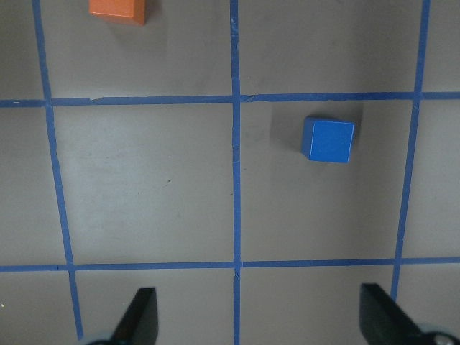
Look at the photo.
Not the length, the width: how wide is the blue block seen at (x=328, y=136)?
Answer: 6.1 cm.
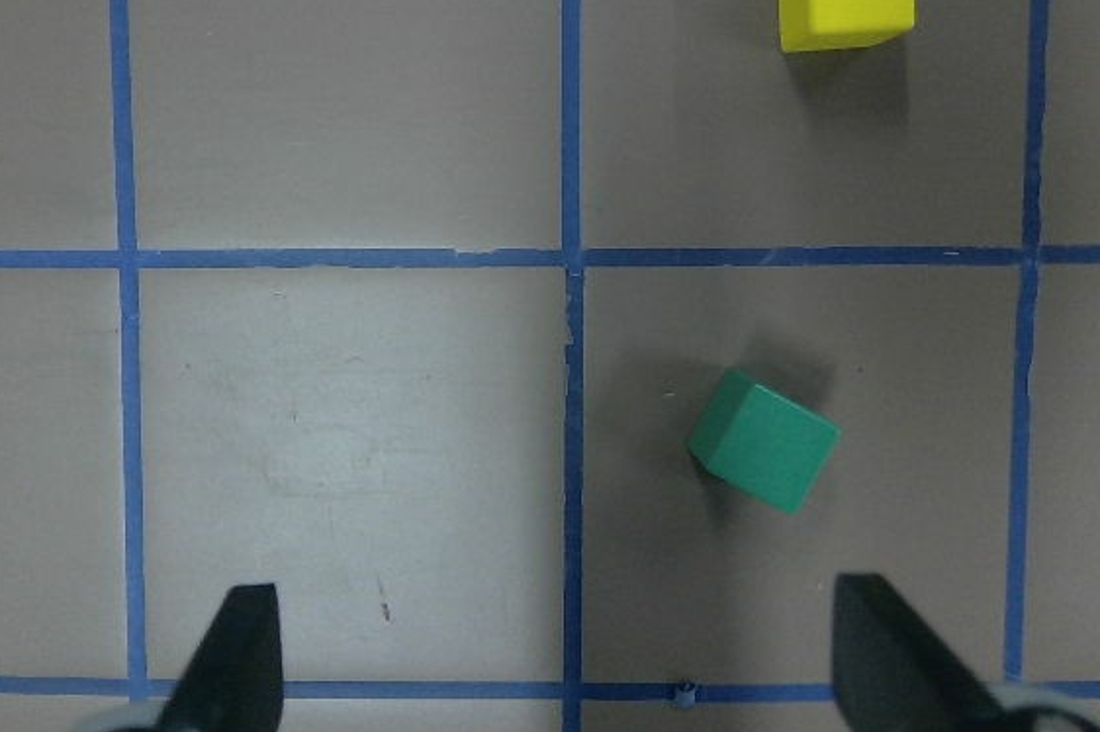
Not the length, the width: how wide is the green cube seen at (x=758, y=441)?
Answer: 6.2 cm.
